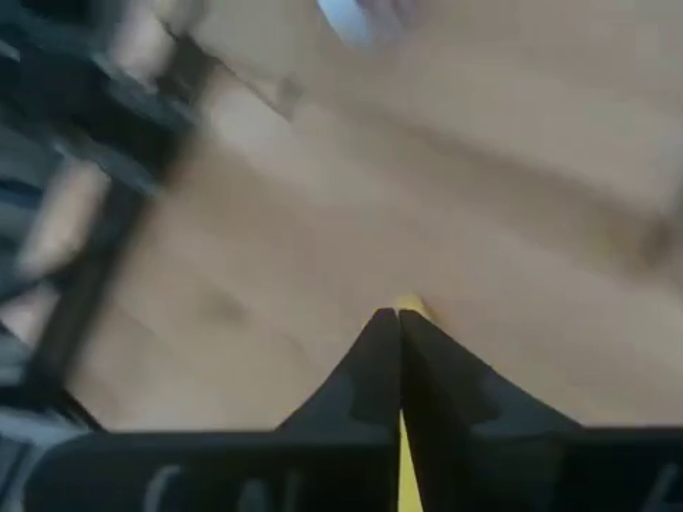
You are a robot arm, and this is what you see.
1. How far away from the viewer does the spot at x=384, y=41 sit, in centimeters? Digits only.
31.6
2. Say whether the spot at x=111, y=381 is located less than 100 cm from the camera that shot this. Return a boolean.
true
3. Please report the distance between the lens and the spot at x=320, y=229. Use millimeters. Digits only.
495
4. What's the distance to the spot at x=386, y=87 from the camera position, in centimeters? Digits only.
31.3
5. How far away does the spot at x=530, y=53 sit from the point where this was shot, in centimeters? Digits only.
27.2
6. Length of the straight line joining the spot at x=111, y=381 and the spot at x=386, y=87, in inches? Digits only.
20.0
